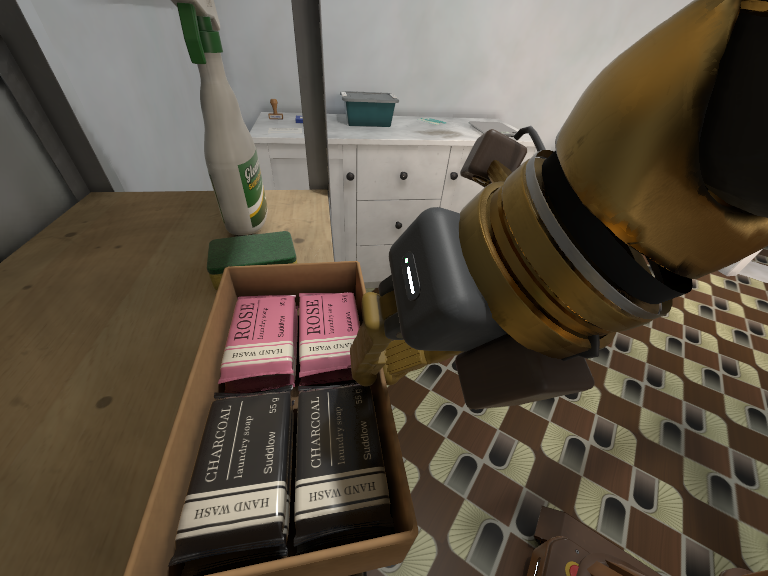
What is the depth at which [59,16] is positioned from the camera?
0.49 metres

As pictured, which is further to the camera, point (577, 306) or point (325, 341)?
point (325, 341)

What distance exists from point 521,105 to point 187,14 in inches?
69.16

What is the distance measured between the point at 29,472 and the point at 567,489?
130.3 cm

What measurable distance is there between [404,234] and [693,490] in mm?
1568

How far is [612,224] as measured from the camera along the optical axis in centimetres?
7.6

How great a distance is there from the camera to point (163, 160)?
785 millimetres

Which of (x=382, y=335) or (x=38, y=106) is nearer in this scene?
(x=382, y=335)

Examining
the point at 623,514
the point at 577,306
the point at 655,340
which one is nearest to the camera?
the point at 577,306

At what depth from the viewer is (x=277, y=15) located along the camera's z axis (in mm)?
1246

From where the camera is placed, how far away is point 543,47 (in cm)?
147.8

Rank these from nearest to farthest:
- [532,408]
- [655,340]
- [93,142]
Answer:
[93,142] → [532,408] → [655,340]

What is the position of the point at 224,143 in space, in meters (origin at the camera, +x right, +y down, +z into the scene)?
(-0.190, -0.172, 0.371)

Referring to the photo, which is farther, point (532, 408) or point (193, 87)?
point (532, 408)

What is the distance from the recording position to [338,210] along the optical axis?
4.585 feet

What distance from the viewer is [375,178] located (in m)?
1.32

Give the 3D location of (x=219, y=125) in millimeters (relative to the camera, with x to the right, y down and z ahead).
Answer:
(-194, -191, 366)

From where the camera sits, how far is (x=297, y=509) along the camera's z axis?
15.7 cm

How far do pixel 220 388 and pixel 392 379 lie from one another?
12.8 cm

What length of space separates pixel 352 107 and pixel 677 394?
1847 mm

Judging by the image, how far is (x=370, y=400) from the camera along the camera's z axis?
205mm

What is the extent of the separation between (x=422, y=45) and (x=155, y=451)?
5.611 ft

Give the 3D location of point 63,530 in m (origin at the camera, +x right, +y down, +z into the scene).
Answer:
(-0.192, 0.145, 0.186)
